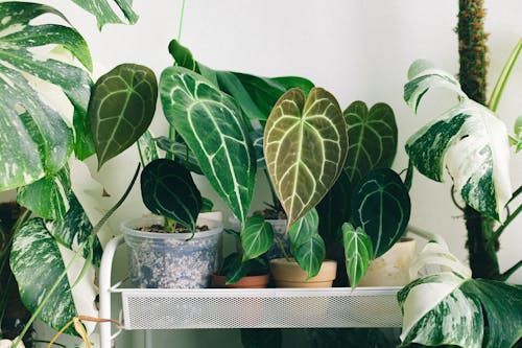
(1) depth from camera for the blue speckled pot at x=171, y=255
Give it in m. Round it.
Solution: Approx. 1.2 m
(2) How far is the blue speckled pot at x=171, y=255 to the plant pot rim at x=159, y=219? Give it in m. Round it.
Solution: Approx. 0.1 m
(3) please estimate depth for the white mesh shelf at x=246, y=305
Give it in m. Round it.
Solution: Approx. 1.2 m
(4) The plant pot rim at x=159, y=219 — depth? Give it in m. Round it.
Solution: Approx. 1.3 m
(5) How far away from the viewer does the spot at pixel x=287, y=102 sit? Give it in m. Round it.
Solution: Approx. 1.1 m
